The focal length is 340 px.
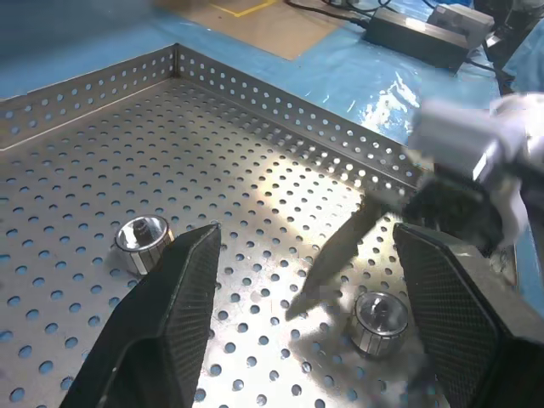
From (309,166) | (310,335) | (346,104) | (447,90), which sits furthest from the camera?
(447,90)

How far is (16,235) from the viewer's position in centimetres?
21.9

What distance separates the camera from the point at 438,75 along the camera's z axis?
60.9cm

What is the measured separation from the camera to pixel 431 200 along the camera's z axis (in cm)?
18.4

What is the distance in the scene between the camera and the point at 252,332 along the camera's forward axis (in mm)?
202

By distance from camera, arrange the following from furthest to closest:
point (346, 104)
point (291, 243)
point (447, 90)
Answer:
point (447, 90), point (346, 104), point (291, 243)

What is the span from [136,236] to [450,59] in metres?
0.68

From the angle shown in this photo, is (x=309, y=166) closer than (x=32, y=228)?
No

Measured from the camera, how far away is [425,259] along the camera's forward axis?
8.5cm

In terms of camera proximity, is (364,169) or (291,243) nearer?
(291,243)

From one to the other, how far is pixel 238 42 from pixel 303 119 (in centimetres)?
26.2

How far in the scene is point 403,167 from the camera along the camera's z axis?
1.122ft

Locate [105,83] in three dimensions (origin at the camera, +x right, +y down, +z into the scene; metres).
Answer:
(-0.165, -0.124, 0.329)

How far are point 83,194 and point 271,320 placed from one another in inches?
6.82

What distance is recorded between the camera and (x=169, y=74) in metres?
0.40

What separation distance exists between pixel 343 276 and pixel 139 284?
19.6cm

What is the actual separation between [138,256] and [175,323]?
0.15m

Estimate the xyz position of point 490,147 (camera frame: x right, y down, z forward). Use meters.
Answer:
(0.091, -0.025, 0.134)

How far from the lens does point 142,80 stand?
0.37 metres

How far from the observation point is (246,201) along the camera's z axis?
282mm

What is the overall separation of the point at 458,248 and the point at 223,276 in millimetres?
173

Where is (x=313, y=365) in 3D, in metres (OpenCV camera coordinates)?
(0.025, 0.094, 0.194)

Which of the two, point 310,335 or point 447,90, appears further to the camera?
point 447,90
